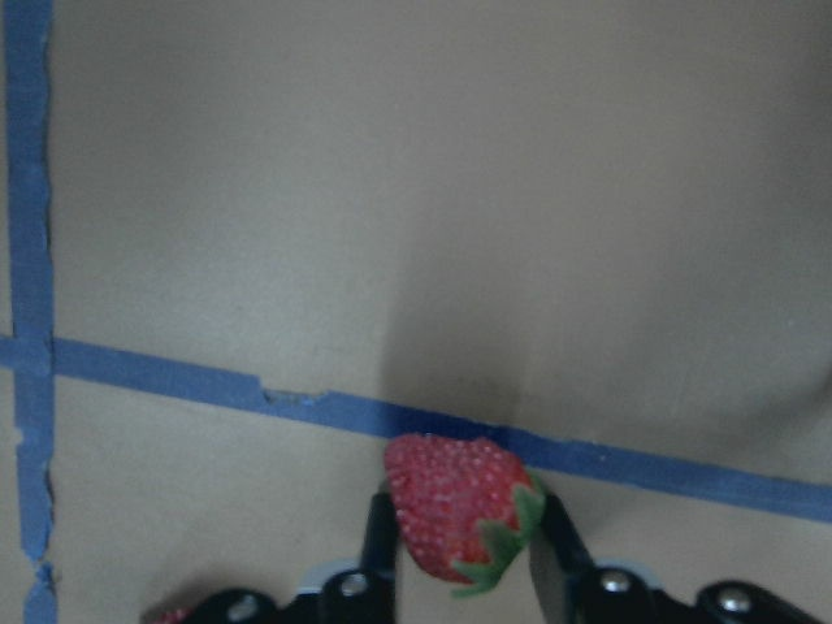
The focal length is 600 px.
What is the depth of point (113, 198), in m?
0.129
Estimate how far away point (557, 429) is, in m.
0.142
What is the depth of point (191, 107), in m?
0.122
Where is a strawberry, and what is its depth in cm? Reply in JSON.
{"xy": [469, 503], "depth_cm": 12.5}
